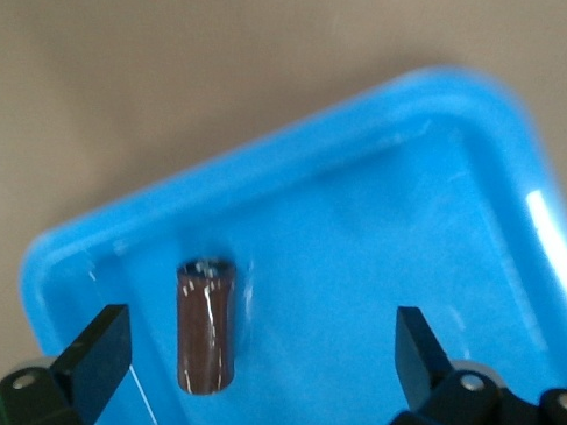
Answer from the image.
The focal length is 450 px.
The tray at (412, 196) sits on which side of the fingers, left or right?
right
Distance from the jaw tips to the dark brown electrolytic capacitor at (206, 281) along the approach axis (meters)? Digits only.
0.048
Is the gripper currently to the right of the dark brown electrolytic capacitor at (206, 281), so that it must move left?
yes
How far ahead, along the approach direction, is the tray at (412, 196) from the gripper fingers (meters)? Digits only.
0.048
